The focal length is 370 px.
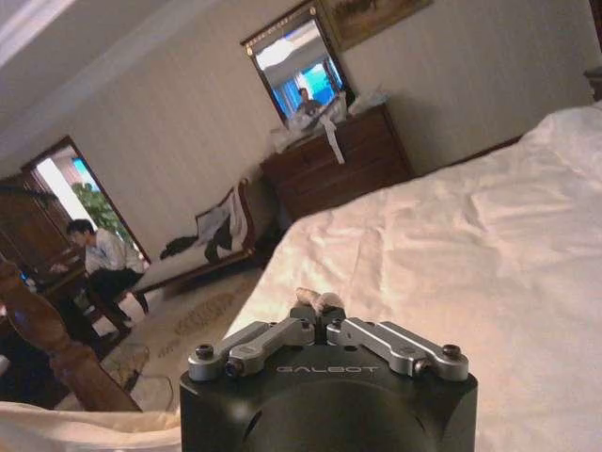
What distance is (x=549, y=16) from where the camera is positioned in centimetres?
282.9

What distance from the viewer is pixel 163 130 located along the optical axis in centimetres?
395.3

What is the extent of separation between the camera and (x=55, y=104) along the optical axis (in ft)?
13.57

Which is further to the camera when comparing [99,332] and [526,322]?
[99,332]

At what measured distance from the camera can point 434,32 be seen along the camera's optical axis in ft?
9.98

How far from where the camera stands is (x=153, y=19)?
11.539ft

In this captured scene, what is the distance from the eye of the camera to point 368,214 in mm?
1492

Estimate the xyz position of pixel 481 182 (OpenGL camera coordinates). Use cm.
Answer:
(63.6, 16.0, -126.4)

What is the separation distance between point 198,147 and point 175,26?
3.790 feet

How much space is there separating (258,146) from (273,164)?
0.61 meters

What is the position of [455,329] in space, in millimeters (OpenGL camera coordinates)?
(291, -184, -671)

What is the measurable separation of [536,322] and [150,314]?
397.1 cm

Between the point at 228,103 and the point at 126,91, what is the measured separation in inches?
45.39

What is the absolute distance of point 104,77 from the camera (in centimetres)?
386.8

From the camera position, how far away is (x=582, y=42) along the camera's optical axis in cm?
284.7

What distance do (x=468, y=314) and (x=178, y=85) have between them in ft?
12.34

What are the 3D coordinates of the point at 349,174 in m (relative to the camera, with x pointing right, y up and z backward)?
(0.448, 0.459, -3.139)

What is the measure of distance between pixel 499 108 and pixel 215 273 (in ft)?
10.60

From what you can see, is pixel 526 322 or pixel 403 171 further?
pixel 403 171

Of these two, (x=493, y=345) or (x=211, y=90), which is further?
(x=211, y=90)

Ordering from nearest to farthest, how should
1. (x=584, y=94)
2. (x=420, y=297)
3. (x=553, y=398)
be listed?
(x=553, y=398) < (x=420, y=297) < (x=584, y=94)

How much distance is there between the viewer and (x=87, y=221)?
368.6cm

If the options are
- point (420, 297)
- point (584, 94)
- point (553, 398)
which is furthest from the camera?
point (584, 94)
